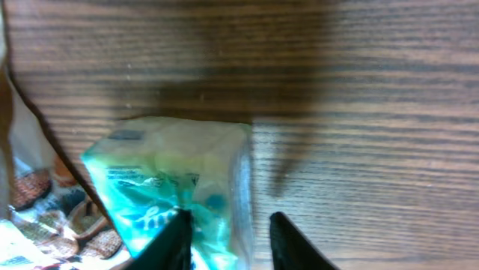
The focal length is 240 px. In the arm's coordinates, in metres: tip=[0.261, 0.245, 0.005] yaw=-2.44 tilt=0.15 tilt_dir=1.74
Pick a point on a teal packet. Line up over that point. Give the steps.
Teal packet: at (168, 164)
Going straight down, the gripper lands at: (236, 223)
Error right in the picture: about -0.020 m
Error up in the picture: about 0.032 m
Picture right, in the arm's axes = (cos(yaw), sin(yaw)) = (cos(-2.44), sin(-2.44)) = (-0.764, -0.645)
Picture up, in the arm's axes = (-sin(yaw), cos(yaw)) = (0.645, -0.764)
Move = error right * picture right + error up * picture up = -0.020 * (-0.764, -0.645) + 0.032 * (0.645, -0.764) = (0.036, -0.012) m
Goal = tip + move = (0.261, 0.245) + (0.036, -0.012) = (0.297, 0.233) m
Length of the move = sqrt(0.036^2 + (-0.012)^2) = 0.038 m
Lined up before the move (within 0.02 m)? 0.038 >= 0.02, so no
